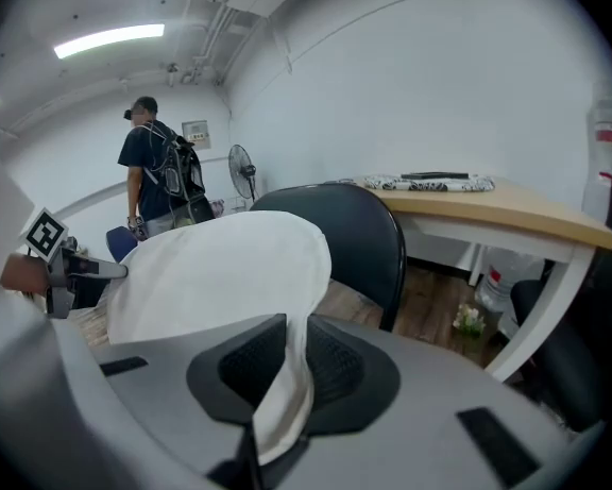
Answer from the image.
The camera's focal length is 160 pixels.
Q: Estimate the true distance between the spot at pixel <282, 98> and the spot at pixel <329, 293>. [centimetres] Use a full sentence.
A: The segment joining the spot at pixel <282, 98> and the spot at pixel <329, 293> has a length of 207 centimetres.
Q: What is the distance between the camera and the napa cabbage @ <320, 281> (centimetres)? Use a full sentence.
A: I can't find the napa cabbage in this picture.
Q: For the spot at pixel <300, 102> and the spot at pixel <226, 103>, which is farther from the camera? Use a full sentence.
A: Of the pair the spot at pixel <300, 102> and the spot at pixel <226, 103>, the one farther out is the spot at pixel <226, 103>.
